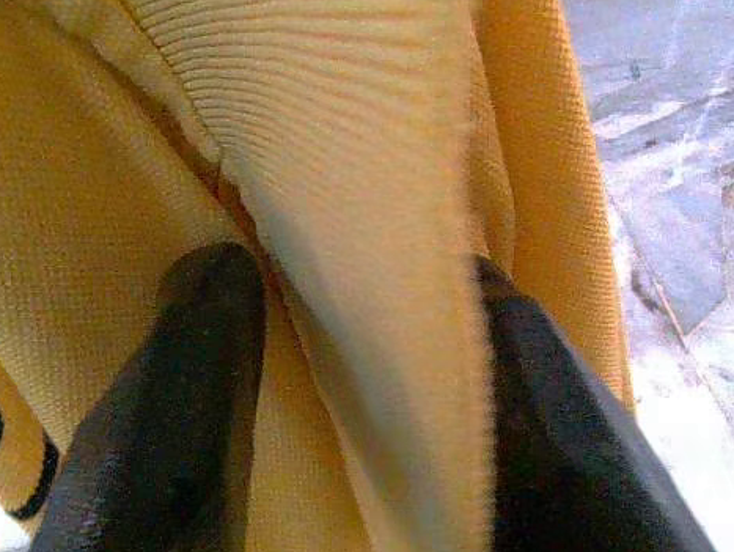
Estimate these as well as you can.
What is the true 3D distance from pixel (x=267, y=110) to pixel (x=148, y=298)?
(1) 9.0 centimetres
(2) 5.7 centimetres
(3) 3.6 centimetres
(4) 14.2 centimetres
3
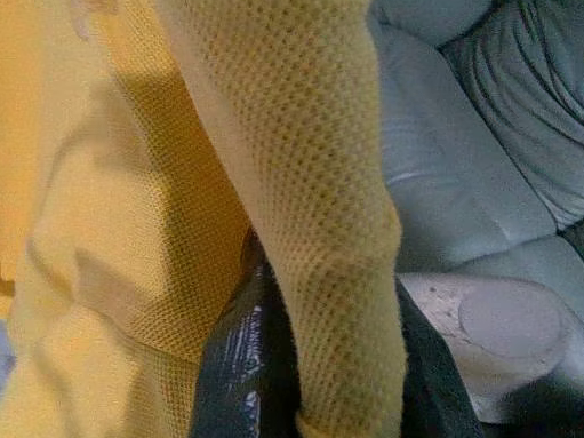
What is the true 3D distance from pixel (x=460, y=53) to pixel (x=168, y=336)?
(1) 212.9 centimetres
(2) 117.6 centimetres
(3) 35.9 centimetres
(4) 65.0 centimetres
2
